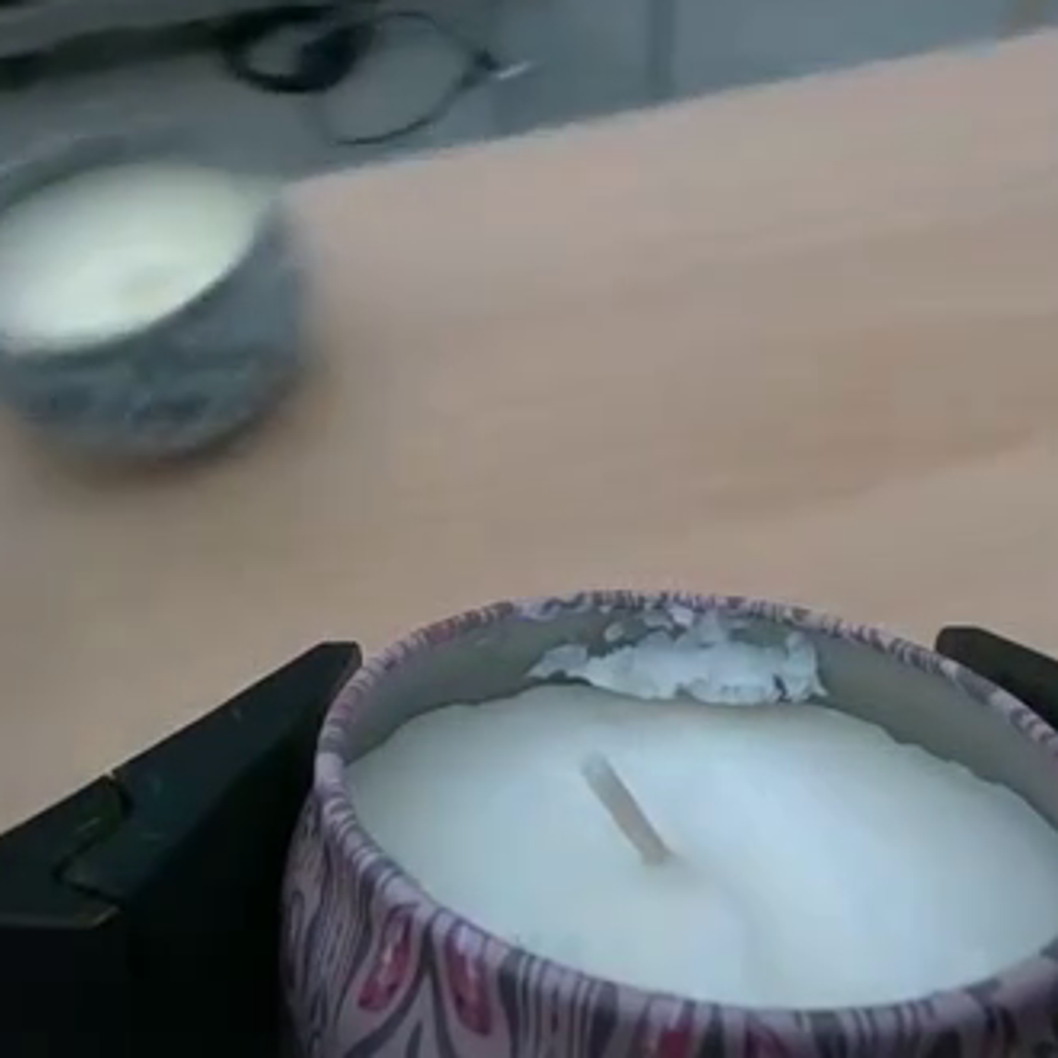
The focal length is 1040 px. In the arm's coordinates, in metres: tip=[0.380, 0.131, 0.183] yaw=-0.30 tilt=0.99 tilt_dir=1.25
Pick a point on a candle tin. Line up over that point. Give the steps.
Candle tin: at (703, 819)
Where the gripper would land: (639, 672)
Offset right in the image ≈ 0.002 m
Offset up in the image ≈ -0.021 m
Image right, in the arm's axes = (cos(yaw), sin(yaw)) = (cos(-0.30), sin(-0.30)) = (0.955, -0.296)
Image up, in the arm's axes = (-sin(yaw), cos(yaw)) = (0.296, 0.955)
Move = offset right × image right + offset up × image up = 0.002 × (0.955, -0.296) + (-0.021) × (0.296, 0.955) = (-0.004, -0.021) m
Target = tip + move = (0.380, 0.131) + (-0.004, -0.021) = (0.376, 0.110) m
Distance to move = √((-0.004)² + (-0.021)²) = 0.021 m
Lined up before the move (within 0.02 m)? 0.021 ≥ 0.02, so no
